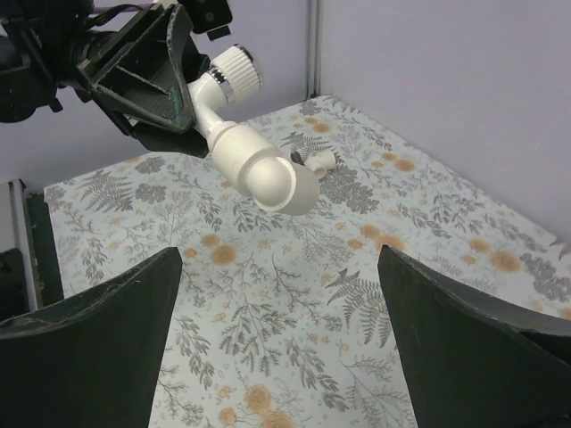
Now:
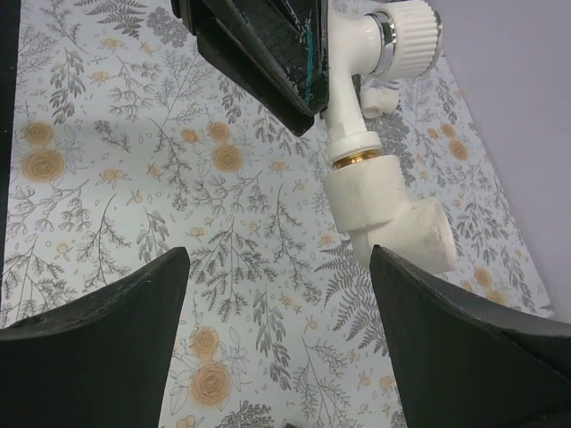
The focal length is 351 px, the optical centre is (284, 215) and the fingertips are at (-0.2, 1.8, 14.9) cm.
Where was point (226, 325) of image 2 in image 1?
[270, 378]
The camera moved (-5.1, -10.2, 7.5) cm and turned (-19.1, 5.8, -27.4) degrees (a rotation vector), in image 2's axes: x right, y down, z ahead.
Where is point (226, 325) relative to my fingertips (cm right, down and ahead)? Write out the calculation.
In image 1: (270, 378)
Lens distortion: small
With the camera's turn undone = (270, 378) rotated by (19.1, -5.8, 27.4) degrees = (195, 226)
Shift in y = 226 - 325 = -99 px
Pixels from centre = 226 - 215 = 11 px
Depth = (focal length × move down - pixels from centre × move ahead) / shift = (351 × (-10.2) - 11 × 7.5) / (-99) = (-3580.2 - 82.5) / (-99) = -3662.7 / (-99) = 37.0 cm
Right of the camera = (x - centre x) × depth / focal length = (226 - 284) × 37.0 / 351 = -6.1 cm
Down from the camera = (y - centre y) × depth / focal length = (325 - 215) × 37.0 / 351 = 11.6 cm
From the fingertips = (right, down, depth) - fingertips = (-6.1, 11.6, 37.0) - (-0.2, 1.8, 14.9) = (-5.9, 9.8, 22.1) cm
Between the fingers? no
